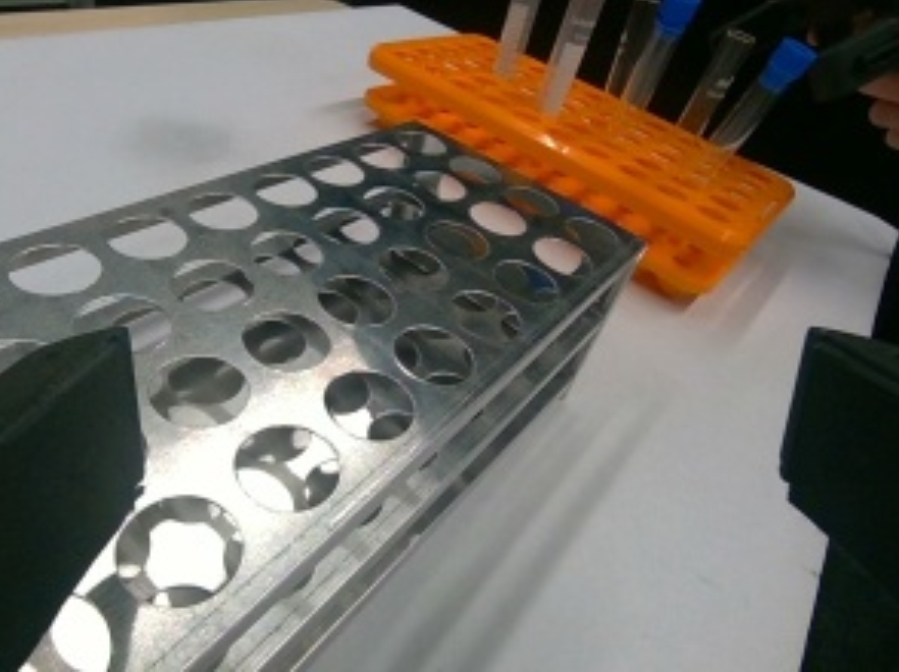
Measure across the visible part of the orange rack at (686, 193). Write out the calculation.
Actual span ≈ 22.4 cm
Edge pixels: (384, 76), (750, 246)
Apparent span = √((750 - 384)² + (246 - 76)²) = 404 px
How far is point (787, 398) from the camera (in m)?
0.30
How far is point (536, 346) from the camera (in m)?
0.17
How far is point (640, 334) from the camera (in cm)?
31.4
